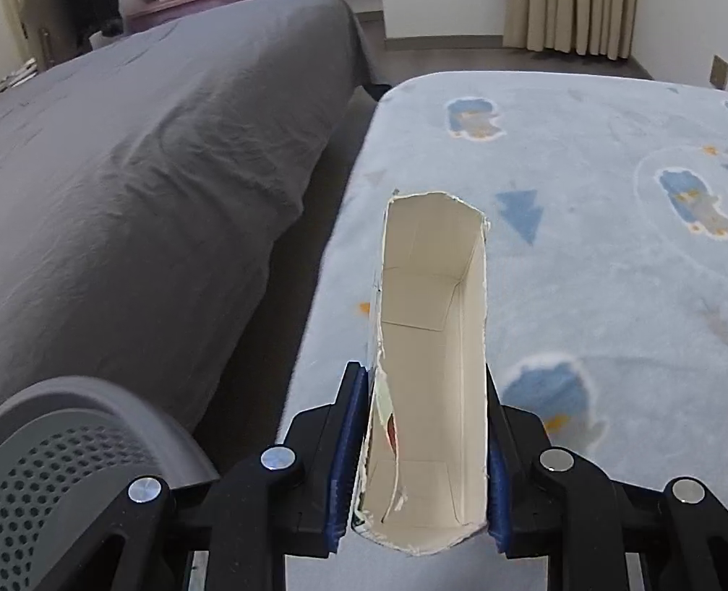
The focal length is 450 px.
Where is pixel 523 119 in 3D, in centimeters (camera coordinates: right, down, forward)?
(14.5, -16.2, 36.7)

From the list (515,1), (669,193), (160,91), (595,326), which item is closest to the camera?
(595,326)

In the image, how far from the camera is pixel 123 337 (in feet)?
1.264

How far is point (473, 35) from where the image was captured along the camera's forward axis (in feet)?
5.308

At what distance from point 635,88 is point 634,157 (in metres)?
0.169

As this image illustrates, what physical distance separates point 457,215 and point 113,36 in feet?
6.563

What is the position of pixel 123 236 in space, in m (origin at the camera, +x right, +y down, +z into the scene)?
(-0.238, -0.053, 0.388)

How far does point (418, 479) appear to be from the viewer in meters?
0.082

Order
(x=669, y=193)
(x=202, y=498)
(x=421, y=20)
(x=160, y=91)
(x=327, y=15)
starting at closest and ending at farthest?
1. (x=202, y=498)
2. (x=669, y=193)
3. (x=160, y=91)
4. (x=327, y=15)
5. (x=421, y=20)

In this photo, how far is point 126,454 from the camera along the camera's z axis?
0.264 metres

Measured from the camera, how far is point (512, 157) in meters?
0.327

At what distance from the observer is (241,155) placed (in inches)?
22.15

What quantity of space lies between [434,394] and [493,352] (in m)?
0.138

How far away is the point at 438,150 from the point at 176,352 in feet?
1.121

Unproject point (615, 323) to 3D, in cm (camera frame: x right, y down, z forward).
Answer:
(13.6, 1.7, 21.4)

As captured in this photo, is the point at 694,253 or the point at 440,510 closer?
the point at 440,510

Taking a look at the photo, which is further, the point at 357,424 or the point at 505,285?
the point at 505,285

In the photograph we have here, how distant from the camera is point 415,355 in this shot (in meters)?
0.094

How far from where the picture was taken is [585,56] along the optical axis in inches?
58.52

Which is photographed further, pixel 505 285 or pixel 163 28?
pixel 163 28

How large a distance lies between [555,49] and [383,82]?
1075 millimetres

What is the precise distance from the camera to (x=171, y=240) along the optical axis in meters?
0.449

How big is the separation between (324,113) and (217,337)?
525 millimetres
